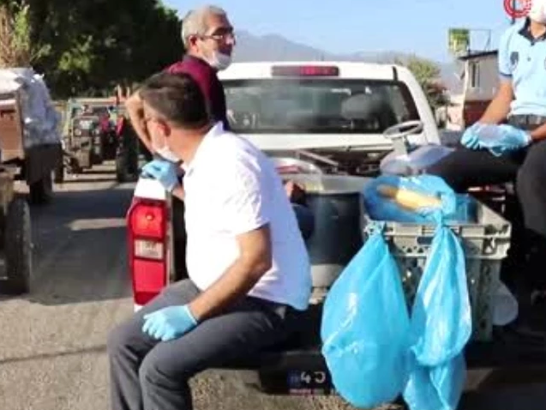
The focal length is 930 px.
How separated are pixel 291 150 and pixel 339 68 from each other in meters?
0.75

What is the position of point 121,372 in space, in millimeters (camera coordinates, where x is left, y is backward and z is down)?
(573, -3478, 634)

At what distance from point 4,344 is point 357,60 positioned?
126 inches

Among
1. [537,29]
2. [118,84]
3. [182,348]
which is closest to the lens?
[182,348]

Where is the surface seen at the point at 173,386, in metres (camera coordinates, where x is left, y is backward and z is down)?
(0.36, -3.33, 0.65)

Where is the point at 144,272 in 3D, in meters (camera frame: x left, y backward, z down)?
(0.60, -4.27, 0.31)

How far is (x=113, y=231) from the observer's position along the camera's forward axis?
11.4m

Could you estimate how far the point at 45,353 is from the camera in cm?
598

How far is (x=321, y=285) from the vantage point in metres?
4.42

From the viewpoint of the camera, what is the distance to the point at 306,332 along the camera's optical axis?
3.82 metres

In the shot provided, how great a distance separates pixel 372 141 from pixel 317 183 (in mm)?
2148

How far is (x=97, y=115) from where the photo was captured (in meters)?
21.6

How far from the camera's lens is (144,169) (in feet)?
14.4

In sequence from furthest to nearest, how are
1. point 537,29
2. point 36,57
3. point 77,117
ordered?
point 36,57
point 77,117
point 537,29

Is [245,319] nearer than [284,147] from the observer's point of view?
Yes

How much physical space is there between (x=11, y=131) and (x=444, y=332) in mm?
8844

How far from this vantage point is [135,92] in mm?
3982

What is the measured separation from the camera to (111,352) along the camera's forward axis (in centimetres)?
350

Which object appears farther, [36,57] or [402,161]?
[36,57]

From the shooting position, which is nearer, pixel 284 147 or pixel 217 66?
pixel 217 66

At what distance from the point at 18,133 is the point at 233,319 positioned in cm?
859

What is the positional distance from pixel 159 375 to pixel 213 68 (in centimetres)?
216

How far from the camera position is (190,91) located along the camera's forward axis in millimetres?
3460
